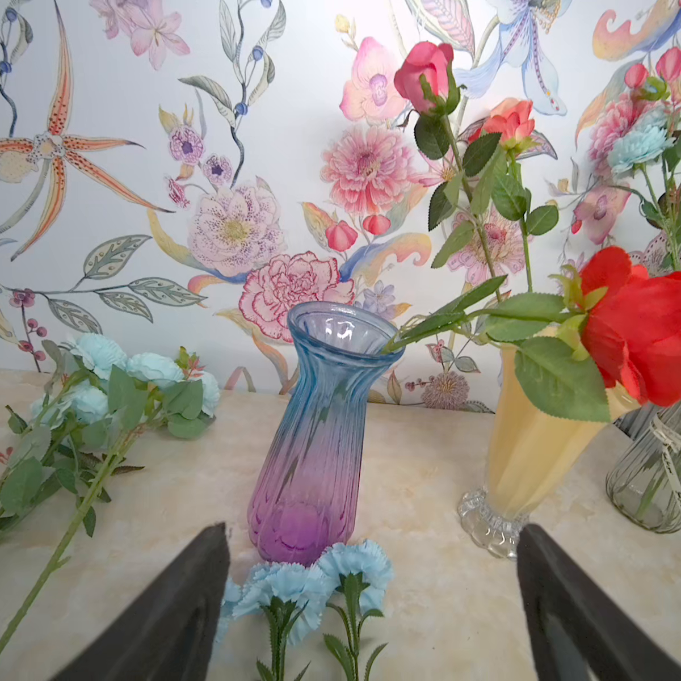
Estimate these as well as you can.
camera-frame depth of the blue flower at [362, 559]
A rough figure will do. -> 32 centimeters.
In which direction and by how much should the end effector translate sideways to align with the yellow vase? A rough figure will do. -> Approximately 16 centimeters to the right.
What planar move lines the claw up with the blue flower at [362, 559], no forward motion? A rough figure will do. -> Shift it 1 centimeter to the left and 22 centimeters down.
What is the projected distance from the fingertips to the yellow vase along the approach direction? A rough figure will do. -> Around 23 centimeters forward.
